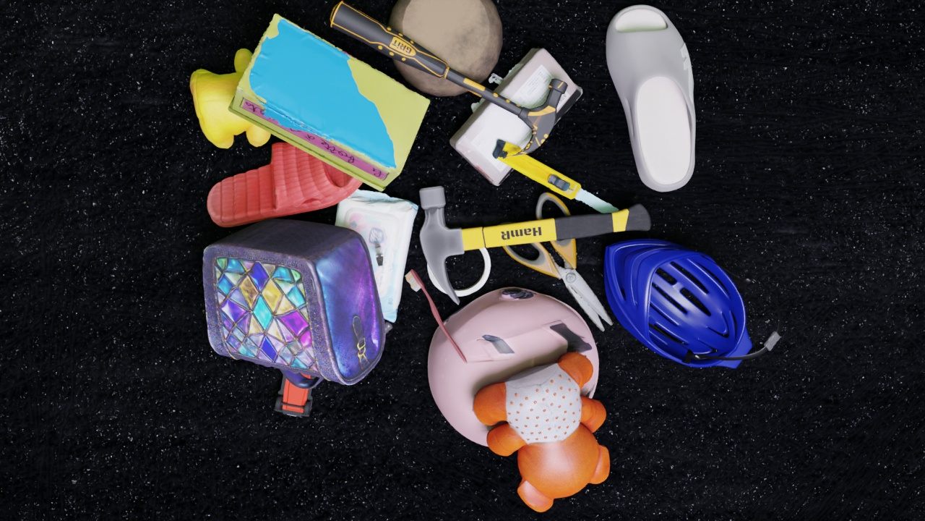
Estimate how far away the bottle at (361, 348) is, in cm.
97.9
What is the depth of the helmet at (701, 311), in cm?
89.1
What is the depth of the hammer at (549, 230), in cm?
93.8
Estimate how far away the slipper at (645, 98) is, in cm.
92.5
